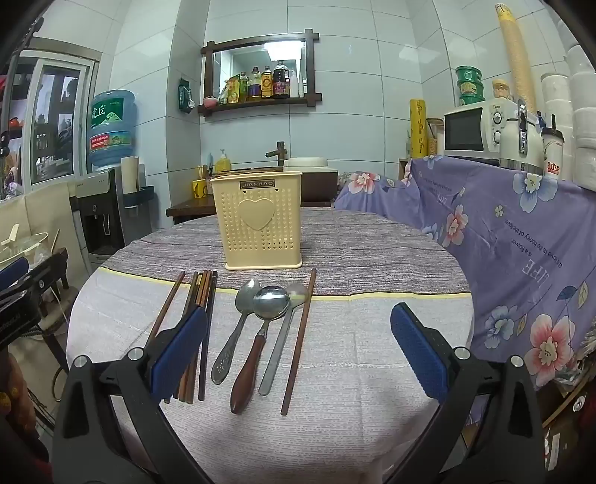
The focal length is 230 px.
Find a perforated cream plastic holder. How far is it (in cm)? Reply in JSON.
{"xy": [257, 207], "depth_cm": 34.2}
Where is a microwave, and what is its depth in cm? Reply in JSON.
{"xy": [472, 126], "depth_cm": 65.7}
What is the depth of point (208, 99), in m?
1.128
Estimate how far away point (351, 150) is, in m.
1.315
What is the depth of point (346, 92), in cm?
118.5
